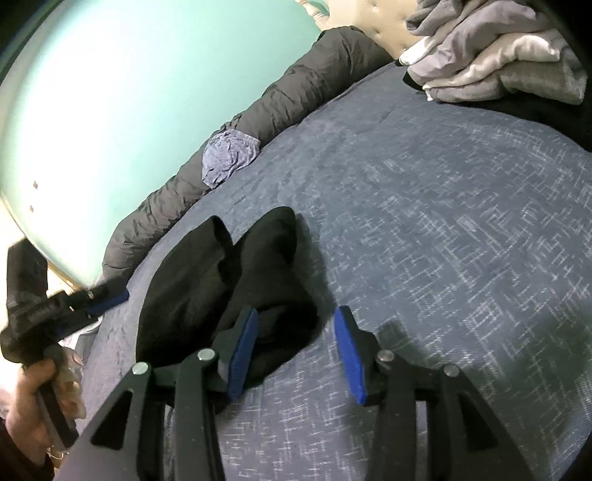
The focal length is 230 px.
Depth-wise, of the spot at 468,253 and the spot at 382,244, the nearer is the spot at 468,253.
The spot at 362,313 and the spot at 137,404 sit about 15.0 cm from each other.
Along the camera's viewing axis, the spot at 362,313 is 15.8 cm out.
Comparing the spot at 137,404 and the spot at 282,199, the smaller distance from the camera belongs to the spot at 137,404.
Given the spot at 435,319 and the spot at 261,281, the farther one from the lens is the spot at 261,281.
